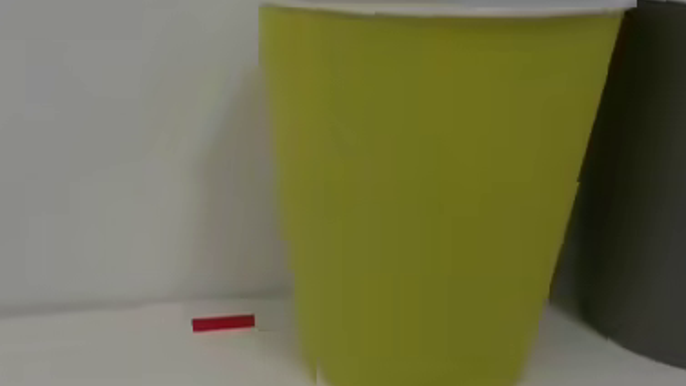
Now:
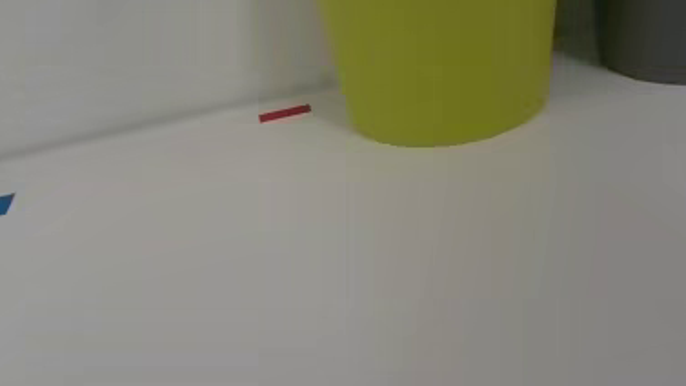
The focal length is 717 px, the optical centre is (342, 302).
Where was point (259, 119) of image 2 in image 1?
[193, 325]
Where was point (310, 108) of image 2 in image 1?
[254, 321]
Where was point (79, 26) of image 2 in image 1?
out of view
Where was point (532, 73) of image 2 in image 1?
[523, 338]
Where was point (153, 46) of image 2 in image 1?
[78, 225]
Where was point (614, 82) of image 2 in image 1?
[603, 347]
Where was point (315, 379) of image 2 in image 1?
out of view
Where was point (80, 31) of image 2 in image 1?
out of view
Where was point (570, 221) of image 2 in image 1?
out of view
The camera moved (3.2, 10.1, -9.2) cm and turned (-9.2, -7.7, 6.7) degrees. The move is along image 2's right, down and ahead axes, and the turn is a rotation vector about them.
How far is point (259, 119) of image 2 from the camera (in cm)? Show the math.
Match in image 1: (193, 325)
Lens distortion: small
Corrected for the turn = (193, 325) rotated by (9.2, 7.7, -6.7) degrees = (288, 222)
Parallax in y = 222 - 119 = 103 px
Pixels from centre = 222 - 302 = -80 px
Depth = (focal length × move down - pixels from centre × move ahead) / parallax = (717 × 10.1 - (-80) × (-9.2)) / 103 = (7241.7 - 736) / 103 = 6505.7 / 103 = 63.2 cm
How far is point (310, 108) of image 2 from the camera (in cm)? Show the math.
Match in image 1: (254, 321)
Lens distortion: small
Corrected for the turn = (254, 321) rotated by (9.2, 7.7, -6.7) degrees = (347, 210)
Parallax in y = 210 - 108 = 102 px
Pixels from centre = 210 - 302 = -92 px
Depth = (focal length × move down - pixels from centre × move ahead) / parallax = (717 × 10.1 - (-92) × (-9.2)) / 102 = (7241.7 - 846.4) / 102 = 6395.3 / 102 = 62.7 cm
